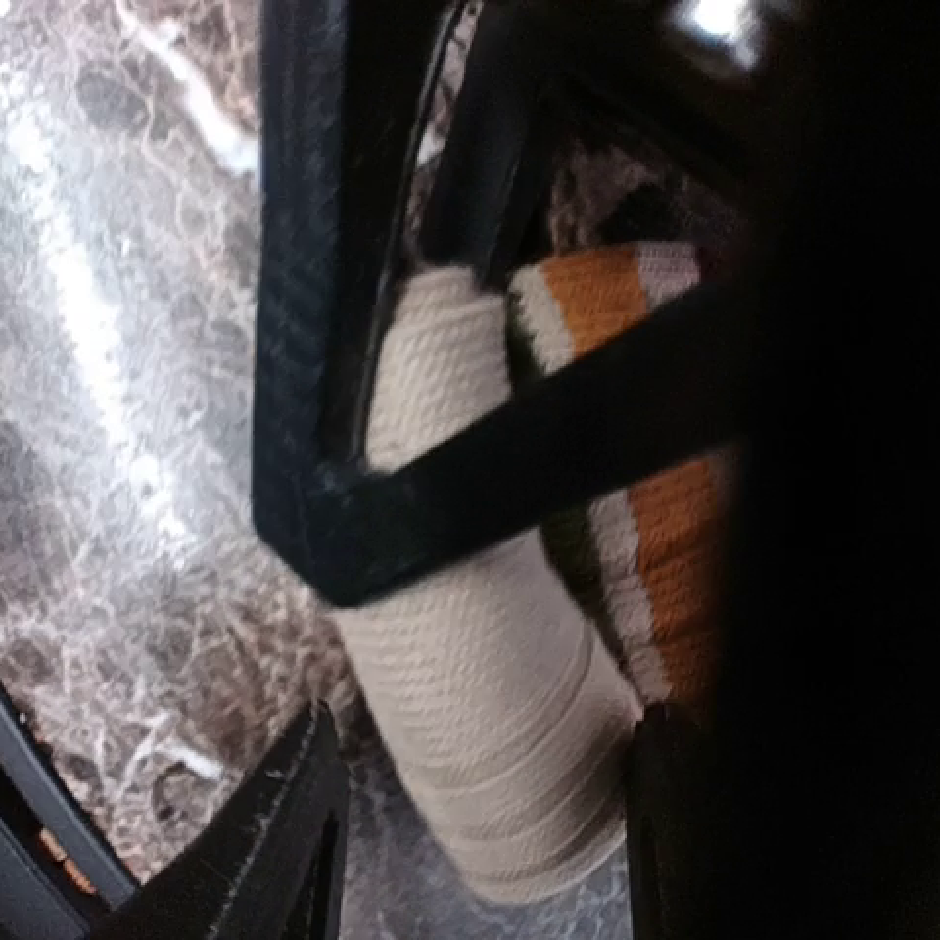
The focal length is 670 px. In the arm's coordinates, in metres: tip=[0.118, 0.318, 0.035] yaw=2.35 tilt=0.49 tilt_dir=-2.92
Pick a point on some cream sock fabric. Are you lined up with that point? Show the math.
Cream sock fabric: pixel (500, 700)
Going straight down, the gripper lands at: (487, 710)
Offset right in the picture ≈ 0.001 m
Offset up in the picture ≈ 0.005 m
Picture right, in the arm's axes = (cos(yaw), sin(yaw)) = (cos(2.35), sin(2.35)) = (-0.703, 0.711)
Picture up, in the arm's axes = (-sin(yaw), cos(yaw)) = (-0.711, -0.703)
Move = offset right × picture right + offset up × picture up = 0.001 × (-0.703, 0.711) + 0.005 × (-0.711, -0.703) = (-0.004, -0.003) m
Target = tip + move = (0.118, 0.318) + (-0.004, -0.003) = (0.114, 0.315) m
Length of the move = √((-0.004)² + (-0.003)²) = 0.005 m
Lined up (within 0.02 m)? 0.005 < 0.02, so yes
